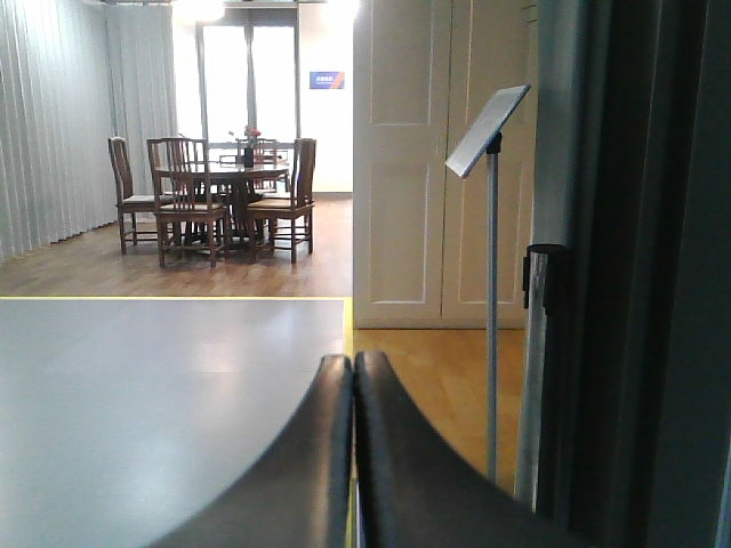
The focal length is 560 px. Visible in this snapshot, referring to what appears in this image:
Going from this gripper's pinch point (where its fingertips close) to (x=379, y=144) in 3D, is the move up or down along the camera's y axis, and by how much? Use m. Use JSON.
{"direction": "up", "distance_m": 0.573}

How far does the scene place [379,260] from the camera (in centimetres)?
311.0

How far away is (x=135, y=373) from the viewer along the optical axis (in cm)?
260.1

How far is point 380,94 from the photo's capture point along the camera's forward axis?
9.419 feet

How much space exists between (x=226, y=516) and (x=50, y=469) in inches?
86.57

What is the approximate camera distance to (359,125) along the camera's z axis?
291.3 centimetres

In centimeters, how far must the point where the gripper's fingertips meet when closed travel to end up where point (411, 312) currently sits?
308.1

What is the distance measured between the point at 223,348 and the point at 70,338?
2.855 ft

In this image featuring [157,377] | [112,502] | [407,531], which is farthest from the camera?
[157,377]

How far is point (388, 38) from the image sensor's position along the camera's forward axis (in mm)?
2801

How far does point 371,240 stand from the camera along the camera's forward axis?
3079 millimetres

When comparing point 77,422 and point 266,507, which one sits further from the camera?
point 77,422

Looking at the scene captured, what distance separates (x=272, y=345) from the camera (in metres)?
3.021

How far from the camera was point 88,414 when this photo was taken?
2.240 m

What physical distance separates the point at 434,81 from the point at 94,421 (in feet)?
7.091

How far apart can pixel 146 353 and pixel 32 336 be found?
2.413 ft

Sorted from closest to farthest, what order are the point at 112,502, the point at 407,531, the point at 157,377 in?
the point at 407,531
the point at 112,502
the point at 157,377

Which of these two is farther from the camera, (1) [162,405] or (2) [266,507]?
(1) [162,405]

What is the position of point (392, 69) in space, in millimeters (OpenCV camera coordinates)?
(182, -904, 2848)

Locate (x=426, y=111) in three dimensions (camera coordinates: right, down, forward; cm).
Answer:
(36.0, -70.3, 289.0)

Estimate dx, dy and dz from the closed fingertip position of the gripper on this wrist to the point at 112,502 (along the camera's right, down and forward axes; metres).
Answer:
(-0.731, 0.732, 1.592)

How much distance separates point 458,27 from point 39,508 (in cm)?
259.2

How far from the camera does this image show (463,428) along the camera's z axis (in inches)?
86.14

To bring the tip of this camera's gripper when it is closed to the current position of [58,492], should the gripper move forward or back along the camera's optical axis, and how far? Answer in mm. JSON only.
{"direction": "forward", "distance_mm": 1649}

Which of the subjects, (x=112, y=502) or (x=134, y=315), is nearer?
(x=112, y=502)

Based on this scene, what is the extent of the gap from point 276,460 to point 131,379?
2709 mm

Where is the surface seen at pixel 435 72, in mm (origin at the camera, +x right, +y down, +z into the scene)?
(399, -886, 2850)
